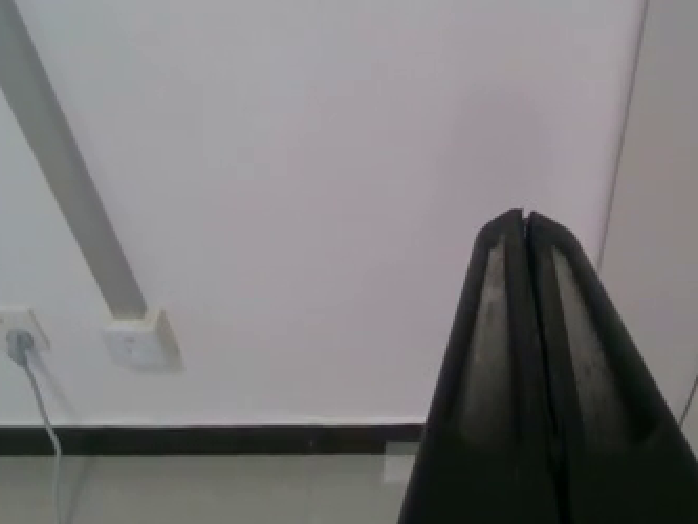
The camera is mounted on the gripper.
Pixel (686, 263) has a depth from the camera of 0.40m.
Pixel (556, 151) sits 0.58m from the camera.
The distance between the camera and pixel (212, 7) comes out to 0.54m.
